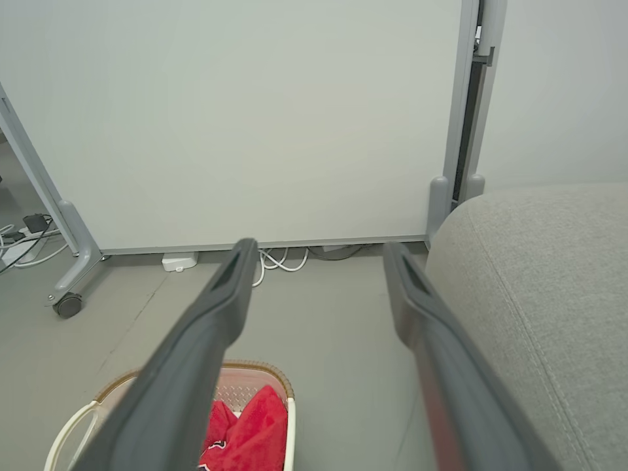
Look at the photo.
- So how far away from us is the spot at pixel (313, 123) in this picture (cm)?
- I'd estimate 67.1 centimetres.
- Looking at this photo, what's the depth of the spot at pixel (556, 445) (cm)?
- Depth: 19.8 centimetres.
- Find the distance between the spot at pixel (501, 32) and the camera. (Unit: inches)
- It's roughly 21.5 inches from the lens.
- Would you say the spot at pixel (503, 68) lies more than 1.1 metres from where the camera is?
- No
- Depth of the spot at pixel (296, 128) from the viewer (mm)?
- Close to 680 millimetres.
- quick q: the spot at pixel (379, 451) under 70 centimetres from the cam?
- Yes
